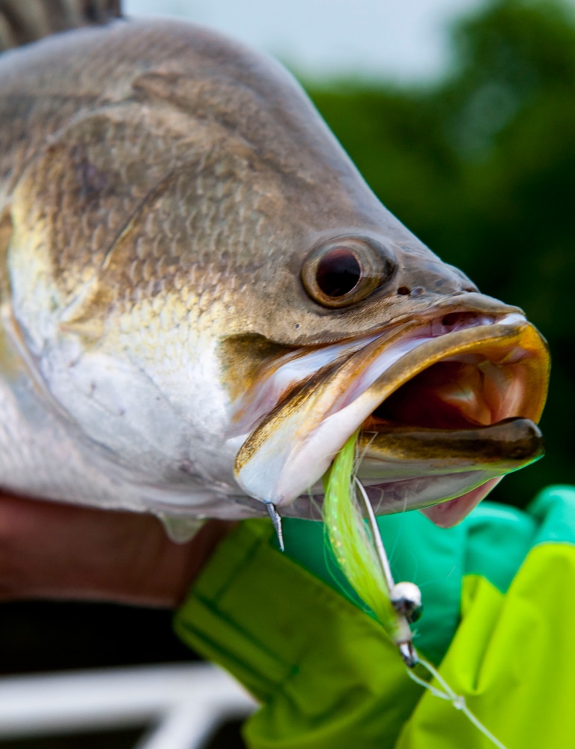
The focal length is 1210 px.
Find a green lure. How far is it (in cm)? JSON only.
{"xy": [357, 542], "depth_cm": 33.4}
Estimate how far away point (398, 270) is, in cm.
35.2
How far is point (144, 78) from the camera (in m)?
0.428
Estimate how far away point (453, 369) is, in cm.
34.4
